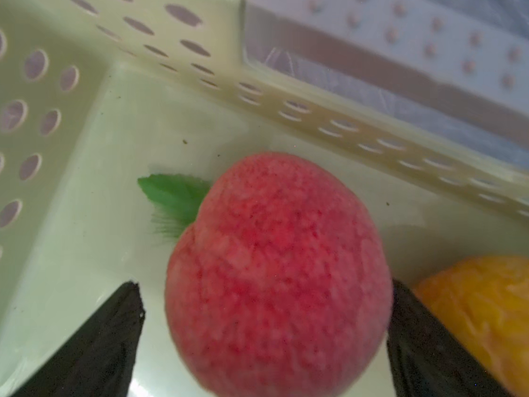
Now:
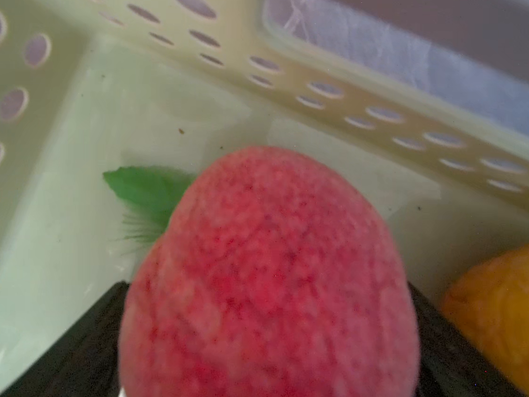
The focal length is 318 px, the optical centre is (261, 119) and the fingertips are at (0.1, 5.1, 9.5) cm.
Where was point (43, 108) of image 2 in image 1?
[72, 125]
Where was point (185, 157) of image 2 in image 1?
[201, 167]
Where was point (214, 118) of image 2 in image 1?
[214, 130]
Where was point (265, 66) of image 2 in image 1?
[249, 88]
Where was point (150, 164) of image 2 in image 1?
[175, 172]
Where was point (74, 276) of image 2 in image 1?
[104, 264]
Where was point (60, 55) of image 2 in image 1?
[85, 82]
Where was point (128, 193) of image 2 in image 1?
[157, 196]
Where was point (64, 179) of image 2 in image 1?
[86, 185]
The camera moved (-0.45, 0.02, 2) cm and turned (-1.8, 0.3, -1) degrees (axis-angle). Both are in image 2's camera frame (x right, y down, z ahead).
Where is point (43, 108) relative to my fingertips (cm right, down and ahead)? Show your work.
In image 1: (72, 125)
Lens distortion: small
Without the rotation = (72, 125) rotated by (1.8, -0.3, 1) degrees = (70, 112)
Shift in x = 70 − 43 = 27 px
Pixels from centre = 70 − 261 = -191 px
Depth = (focal length × move right − pixels from centre × move ahead) ÷ shift = (318 × (-0.45) − (-191) × 2) ÷ 27 = (-143.1 − (-382)) ÷ 27 = 238.9 ÷ 27 = 8.8 cm
Right of the camera = (x − centre x) × depth ÷ focal length = (43 − 261) × 8.8 ÷ 318 = -6.0 cm
Down from the camera = (y − centre y) × depth ÷ focal length = (108 − 119) × 8.8 ÷ 318 = -0.3 cm
From the fingertips = (right, down, depth) − fingertips = (-6.0, -0.3, 8.8) − (0.1, 5.1, 9.5) = (-6.1, -5.4, -0.7) cm
Would closing now pinch that exact spot? no
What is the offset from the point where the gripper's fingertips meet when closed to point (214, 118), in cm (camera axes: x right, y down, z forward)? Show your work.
In image 1: (214, 130)
Lens distortion: small
Without the rotation = (214, 130) rotated by (1.8, -0.3, 1) degrees = (212, 119)
Shift in x = 212 − 214 = -2 px, too small to triangulate
Depth ≈ 10.4 cm
Right of the camera = (x − centre x) × depth ÷ focal length = (214 − 261) × 10.4 ÷ 318 = -1.5 cm
Down from the camera = (y − centre y) × depth ÷ focal length = (118 − 119) × 10.4 ÷ 318 = 0.0 cm
From the fingertips = (right, down, depth) − fingertips = (-1.5, 0.0, 10.4) − (0.1, 5.1, 9.5) = (-1.6, -5.1, 0.9) cm
Would closing now pinch that exact spot? no
